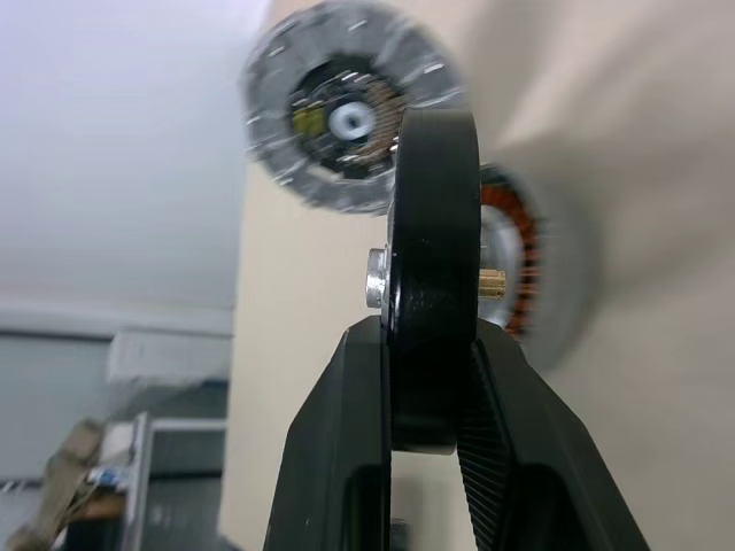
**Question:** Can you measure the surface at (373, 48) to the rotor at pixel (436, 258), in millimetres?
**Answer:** 127 millimetres

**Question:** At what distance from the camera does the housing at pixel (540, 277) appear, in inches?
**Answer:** 6 inches

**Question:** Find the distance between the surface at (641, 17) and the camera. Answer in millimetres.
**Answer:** 159 millimetres

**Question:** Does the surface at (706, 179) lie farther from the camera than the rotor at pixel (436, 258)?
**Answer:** yes

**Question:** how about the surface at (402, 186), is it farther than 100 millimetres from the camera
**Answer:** no

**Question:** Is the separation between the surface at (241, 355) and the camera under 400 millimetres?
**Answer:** no

